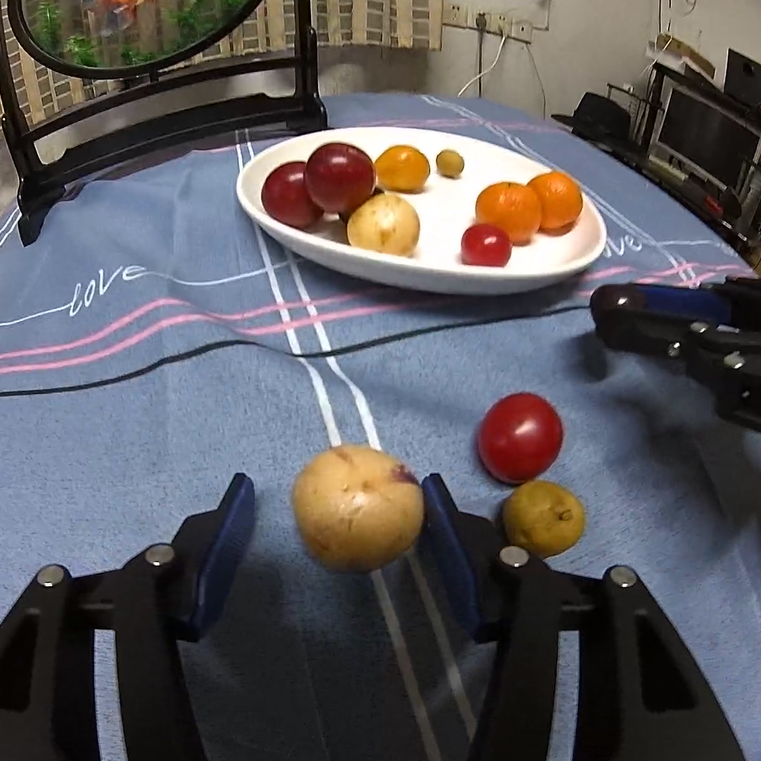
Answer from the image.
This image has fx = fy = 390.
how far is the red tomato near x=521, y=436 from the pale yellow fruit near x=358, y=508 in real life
About 5.9cm.
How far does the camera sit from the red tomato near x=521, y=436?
About 11.7cm.
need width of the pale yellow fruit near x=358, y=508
About 3.6cm.
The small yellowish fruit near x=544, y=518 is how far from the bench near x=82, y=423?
About 18.5cm.
